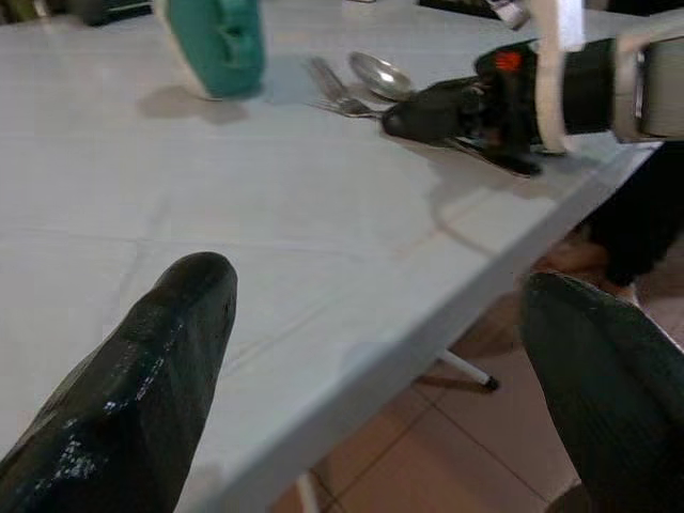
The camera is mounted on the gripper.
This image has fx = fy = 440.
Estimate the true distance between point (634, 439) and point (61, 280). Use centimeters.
around 22.2 centimeters

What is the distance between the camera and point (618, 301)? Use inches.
around 3.1 inches

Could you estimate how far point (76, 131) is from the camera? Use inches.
around 12.9 inches

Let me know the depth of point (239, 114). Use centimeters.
around 33.5 centimeters

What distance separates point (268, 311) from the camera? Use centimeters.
around 18.2 centimeters

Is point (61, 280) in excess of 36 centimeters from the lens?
no

